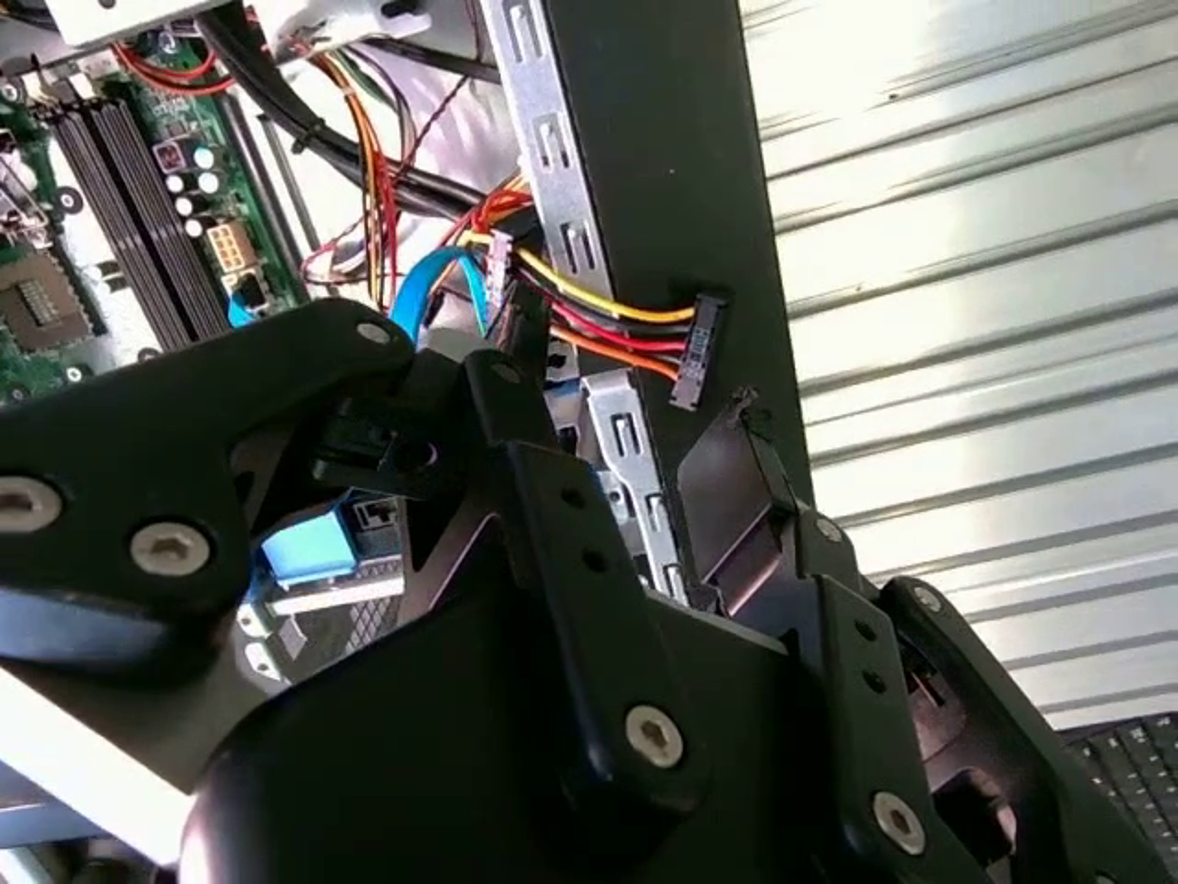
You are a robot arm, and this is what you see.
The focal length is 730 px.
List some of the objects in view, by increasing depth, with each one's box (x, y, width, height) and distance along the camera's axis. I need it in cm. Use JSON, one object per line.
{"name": "green motherboard", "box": [0, 63, 306, 342], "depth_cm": 31.5}
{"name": "black keyboard", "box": [1062, 715, 116, 165], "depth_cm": 44.4}

